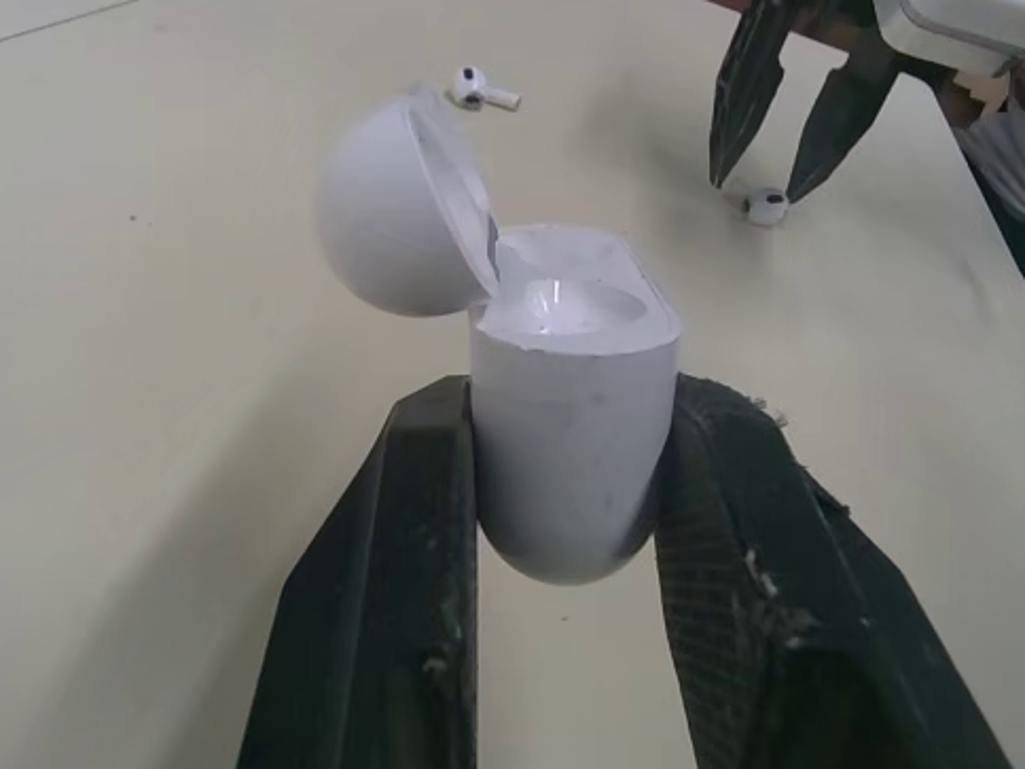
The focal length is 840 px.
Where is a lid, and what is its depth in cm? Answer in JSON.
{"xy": [401, 206], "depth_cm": 7.5}
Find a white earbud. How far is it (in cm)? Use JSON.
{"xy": [473, 90], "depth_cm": 34.3}
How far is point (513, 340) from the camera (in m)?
0.075
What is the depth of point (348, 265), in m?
0.080
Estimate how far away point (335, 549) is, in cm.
6.7
